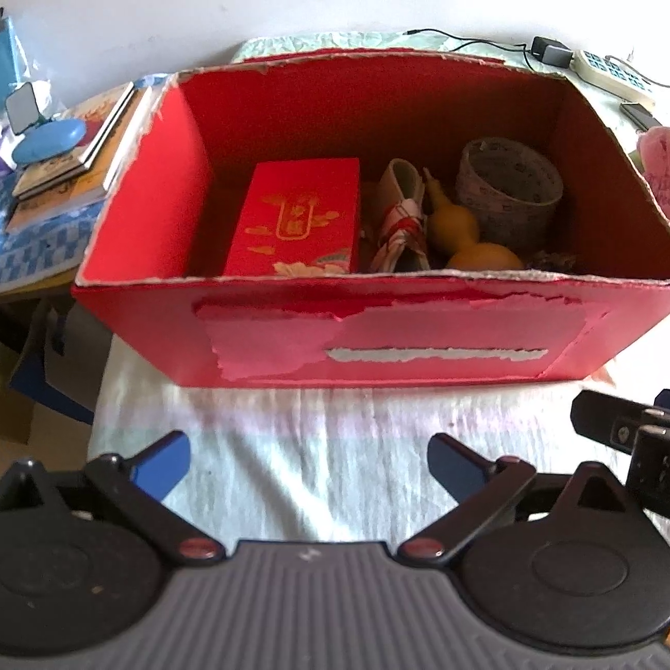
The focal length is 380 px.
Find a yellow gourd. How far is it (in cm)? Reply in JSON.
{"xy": [462, 233], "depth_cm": 23.2}
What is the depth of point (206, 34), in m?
0.46
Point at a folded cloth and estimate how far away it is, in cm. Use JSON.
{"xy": [400, 222], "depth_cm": 22.2}
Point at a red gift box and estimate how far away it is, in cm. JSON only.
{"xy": [297, 222], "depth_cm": 23.1}
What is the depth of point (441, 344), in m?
0.17
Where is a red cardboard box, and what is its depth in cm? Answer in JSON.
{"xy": [379, 336], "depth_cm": 17.0}
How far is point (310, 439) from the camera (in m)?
0.22
